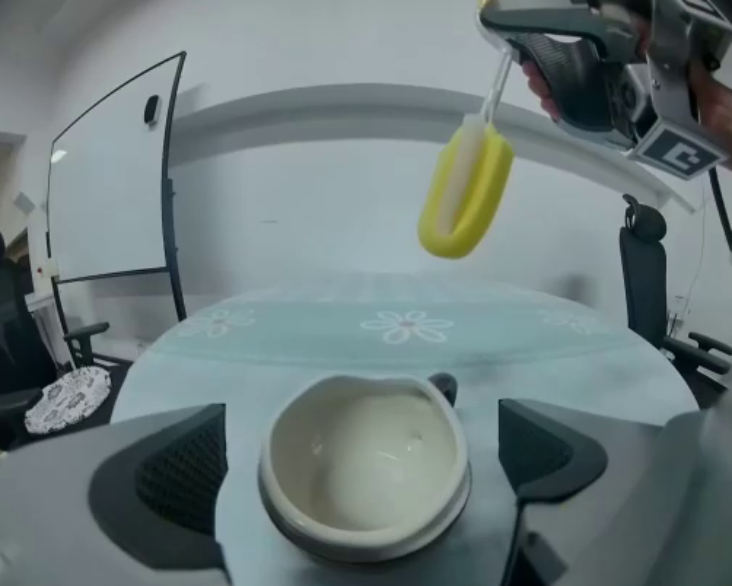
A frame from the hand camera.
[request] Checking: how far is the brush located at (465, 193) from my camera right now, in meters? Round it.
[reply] The brush located at (465, 193) sits about 0.12 meters away.
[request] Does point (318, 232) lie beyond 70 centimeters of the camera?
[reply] Yes
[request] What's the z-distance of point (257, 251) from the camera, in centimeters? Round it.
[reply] Approximately 100 centimeters.
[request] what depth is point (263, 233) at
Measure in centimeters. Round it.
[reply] I'd estimate 98 centimeters.
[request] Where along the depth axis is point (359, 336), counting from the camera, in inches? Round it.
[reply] I'd say 15 inches.
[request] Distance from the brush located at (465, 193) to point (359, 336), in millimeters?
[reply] roughly 301 millimeters
